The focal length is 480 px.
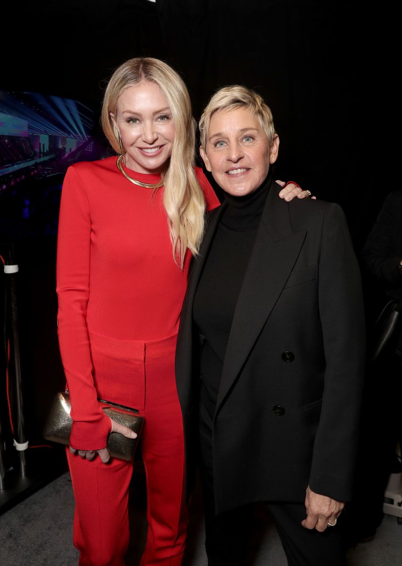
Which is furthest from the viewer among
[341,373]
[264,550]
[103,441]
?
[264,550]

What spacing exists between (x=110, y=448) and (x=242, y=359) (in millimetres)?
572

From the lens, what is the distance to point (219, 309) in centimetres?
141

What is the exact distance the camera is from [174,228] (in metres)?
1.60

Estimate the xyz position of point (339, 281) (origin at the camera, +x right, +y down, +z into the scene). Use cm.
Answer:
(35, 0, 123)

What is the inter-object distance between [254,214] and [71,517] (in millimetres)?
1909

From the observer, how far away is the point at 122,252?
1.55 m

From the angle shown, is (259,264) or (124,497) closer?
(259,264)

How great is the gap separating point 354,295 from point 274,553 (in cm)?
157

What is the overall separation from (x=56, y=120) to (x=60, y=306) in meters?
1.28

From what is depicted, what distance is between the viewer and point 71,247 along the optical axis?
1521 mm

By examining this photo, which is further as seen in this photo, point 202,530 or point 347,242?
point 202,530

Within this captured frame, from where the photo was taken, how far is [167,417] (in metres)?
1.69

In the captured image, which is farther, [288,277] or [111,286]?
[111,286]

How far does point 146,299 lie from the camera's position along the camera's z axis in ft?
5.24

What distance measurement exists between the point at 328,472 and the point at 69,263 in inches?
38.4

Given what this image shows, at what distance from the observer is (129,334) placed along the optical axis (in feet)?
5.27

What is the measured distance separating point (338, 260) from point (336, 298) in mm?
100

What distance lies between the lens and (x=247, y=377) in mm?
1352

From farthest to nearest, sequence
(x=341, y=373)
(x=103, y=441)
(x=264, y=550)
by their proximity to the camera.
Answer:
1. (x=264, y=550)
2. (x=103, y=441)
3. (x=341, y=373)

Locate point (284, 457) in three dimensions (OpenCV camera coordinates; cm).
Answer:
(24, 51, 140)

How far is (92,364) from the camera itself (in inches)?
63.2

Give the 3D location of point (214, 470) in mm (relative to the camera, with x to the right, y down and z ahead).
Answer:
(40, 561, 1439)
